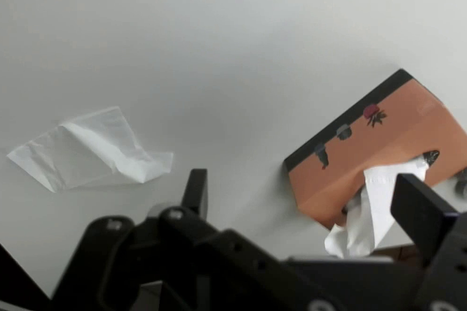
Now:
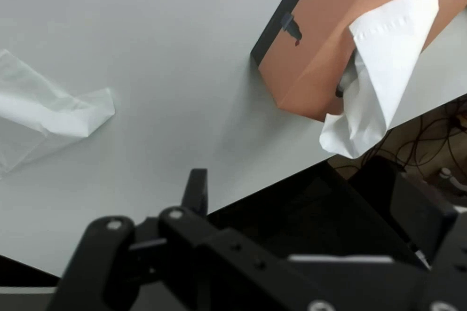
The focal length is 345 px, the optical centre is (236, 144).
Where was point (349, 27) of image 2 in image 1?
[363, 170]
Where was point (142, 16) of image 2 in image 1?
[220, 113]
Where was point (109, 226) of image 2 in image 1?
on the gripper
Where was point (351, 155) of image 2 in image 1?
[345, 260]
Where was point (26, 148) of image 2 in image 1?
[91, 176]
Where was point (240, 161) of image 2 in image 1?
hidden
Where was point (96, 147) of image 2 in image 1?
[140, 192]
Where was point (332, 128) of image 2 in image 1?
[335, 236]
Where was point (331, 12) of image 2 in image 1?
[353, 156]
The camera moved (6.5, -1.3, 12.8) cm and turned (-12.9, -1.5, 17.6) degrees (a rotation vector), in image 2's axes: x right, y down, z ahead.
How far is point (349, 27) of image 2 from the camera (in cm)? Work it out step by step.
In image 1: (363, 170)
Lens distortion: small
Without the rotation = (363, 170) rotated by (12.9, 1.5, -17.6) degrees = (366, 50)
Disparity in y = 50 - 27 = 23 px
Pixels from centre = 50 - 144 = -94 px
Depth = (focal length * move down - pixels from centre * move ahead) / disparity = (345 * (-1.3) - (-94) * 12.8) / 23 = (-448.5 - (-1203.2)) / 23 = 754.7 / 23 = 32.8 cm
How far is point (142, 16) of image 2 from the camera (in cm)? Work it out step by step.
In image 1: (220, 113)
Lens distortion: small
Without the rotation = (220, 113) rotated by (12.9, 1.5, -17.6) degrees = (207, 38)
Disparity in x = 207 - 142 = 65 px
Pixels from centre = 207 - 236 = -29 px
Depth = (focal length * move right - pixels from centre * move ahead) / disparity = (345 * 6.5 - (-29) * 12.8) / 65 = (2242.5 - (-371.2)) / 65 = 2613.7 / 65 = 40.2 cm
